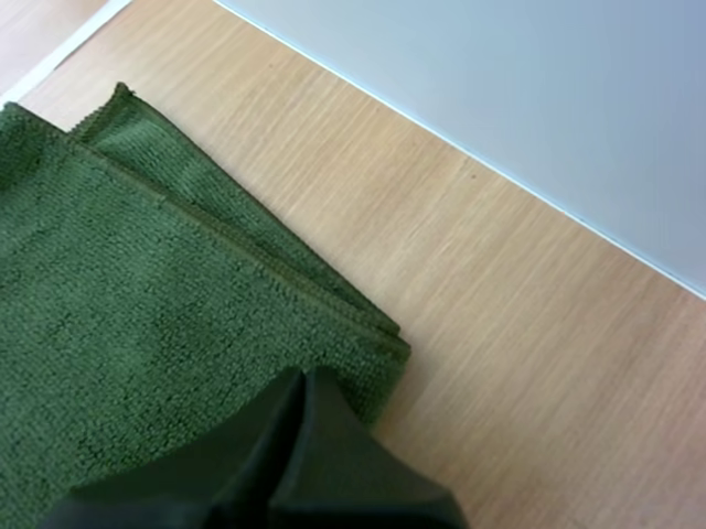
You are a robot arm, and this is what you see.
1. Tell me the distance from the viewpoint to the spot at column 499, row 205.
0.151 m
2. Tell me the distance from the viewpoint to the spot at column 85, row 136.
0.174 m
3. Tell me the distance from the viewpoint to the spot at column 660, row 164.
0.144 m
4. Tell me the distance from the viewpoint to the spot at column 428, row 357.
0.138 m
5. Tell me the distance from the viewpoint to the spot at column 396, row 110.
0.173 m
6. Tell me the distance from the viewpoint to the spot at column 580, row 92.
0.160 m
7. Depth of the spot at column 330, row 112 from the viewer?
0.178 m
